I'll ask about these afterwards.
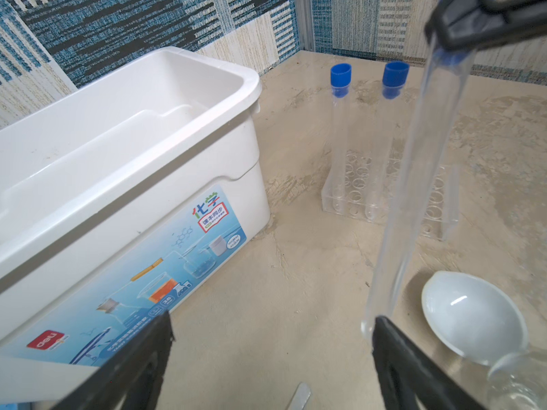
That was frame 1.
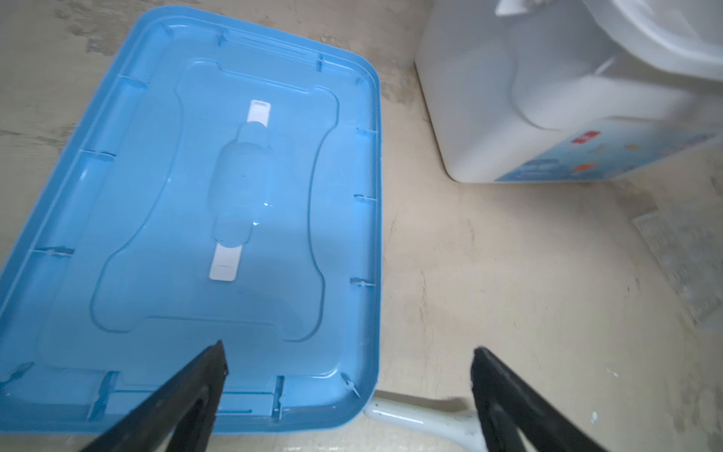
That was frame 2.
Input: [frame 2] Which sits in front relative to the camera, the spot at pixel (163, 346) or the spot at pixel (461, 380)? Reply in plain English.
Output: Of the spot at pixel (163, 346) and the spot at pixel (461, 380), the lower depth value goes to the spot at pixel (163, 346).
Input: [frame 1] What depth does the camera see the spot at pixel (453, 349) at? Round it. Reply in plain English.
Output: The spot at pixel (453, 349) has a depth from the camera of 0.18 metres.
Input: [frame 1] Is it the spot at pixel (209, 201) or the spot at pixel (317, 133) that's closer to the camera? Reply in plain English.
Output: The spot at pixel (209, 201) and the spot at pixel (317, 133) differ in depth, and the closer of them is the spot at pixel (209, 201).
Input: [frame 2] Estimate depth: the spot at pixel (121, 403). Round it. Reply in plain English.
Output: As far as I can tell, the spot at pixel (121, 403) is 0.15 metres from the camera.
